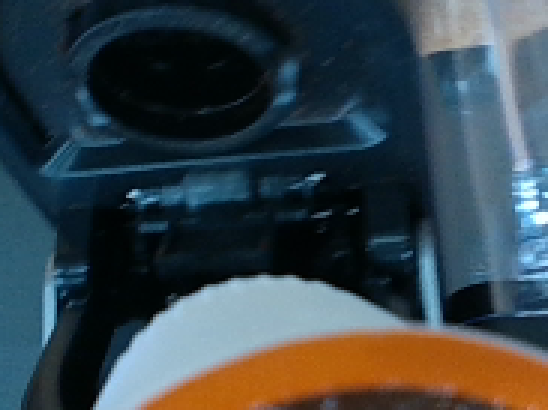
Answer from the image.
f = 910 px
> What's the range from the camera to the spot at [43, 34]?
About 22.7 centimetres.
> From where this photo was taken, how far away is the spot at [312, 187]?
About 27.1 centimetres.
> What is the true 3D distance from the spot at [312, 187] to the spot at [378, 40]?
About 6.5 centimetres.
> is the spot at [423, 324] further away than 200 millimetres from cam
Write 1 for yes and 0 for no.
1
